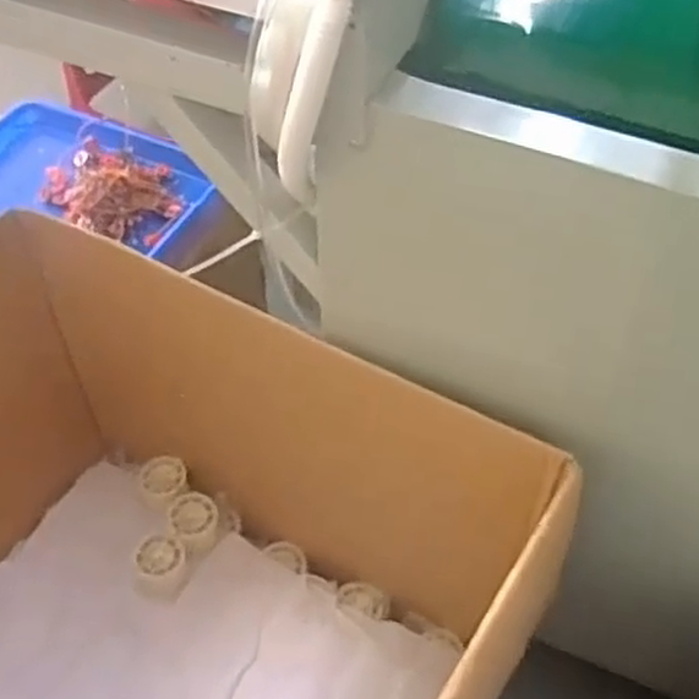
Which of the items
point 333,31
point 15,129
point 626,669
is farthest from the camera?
point 15,129

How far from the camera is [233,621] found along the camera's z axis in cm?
93.6

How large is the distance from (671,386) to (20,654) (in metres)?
0.709

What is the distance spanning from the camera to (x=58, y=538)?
985 millimetres

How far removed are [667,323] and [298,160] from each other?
15.54 inches

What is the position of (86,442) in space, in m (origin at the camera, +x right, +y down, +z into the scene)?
(-0.308, 0.109, 1.032)

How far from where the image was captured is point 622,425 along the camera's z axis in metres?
0.817

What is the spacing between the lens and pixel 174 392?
3.350ft

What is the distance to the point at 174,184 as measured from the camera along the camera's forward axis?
1.059m

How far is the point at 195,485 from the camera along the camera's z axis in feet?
3.418

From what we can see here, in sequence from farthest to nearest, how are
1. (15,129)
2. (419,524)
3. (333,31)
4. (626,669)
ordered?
(15,129)
(419,524)
(626,669)
(333,31)

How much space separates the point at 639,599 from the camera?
2.724ft

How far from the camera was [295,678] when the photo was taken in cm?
90.2

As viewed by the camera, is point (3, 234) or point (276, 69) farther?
point (3, 234)

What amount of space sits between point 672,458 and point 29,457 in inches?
26.34

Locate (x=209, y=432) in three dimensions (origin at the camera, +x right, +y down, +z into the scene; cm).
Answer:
(-16.3, 9.8, 102.9)

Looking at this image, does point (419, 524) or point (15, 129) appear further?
point (15, 129)

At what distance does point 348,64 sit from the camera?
0.510 metres

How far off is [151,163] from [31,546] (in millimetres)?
475

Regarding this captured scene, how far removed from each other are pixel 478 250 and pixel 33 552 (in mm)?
593

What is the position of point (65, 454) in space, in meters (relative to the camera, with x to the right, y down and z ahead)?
(-0.325, 0.121, 1.008)

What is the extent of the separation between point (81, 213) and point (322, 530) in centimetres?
47.0

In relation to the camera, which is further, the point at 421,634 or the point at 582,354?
the point at 421,634
